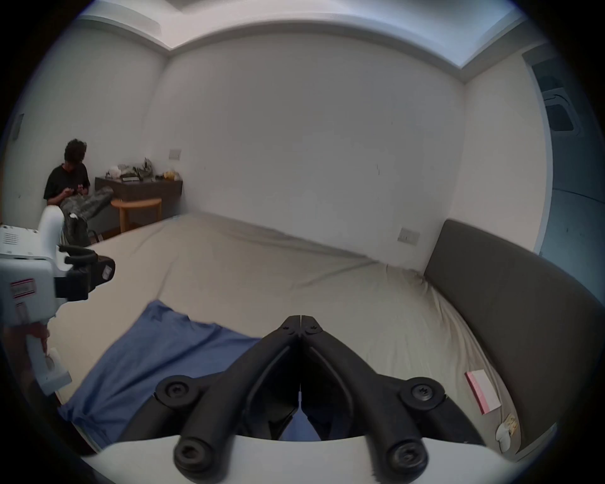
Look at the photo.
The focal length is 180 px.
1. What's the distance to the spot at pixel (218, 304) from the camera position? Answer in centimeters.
52.0
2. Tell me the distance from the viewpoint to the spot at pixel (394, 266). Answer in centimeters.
126.4
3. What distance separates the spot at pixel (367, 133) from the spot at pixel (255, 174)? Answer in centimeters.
87.8
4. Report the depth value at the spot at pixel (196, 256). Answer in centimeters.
74.4
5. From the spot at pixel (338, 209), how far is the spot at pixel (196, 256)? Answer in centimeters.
95.4
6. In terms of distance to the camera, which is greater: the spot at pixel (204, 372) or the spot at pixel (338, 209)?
spot at pixel (338, 209)
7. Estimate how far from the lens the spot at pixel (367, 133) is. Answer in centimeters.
105.6
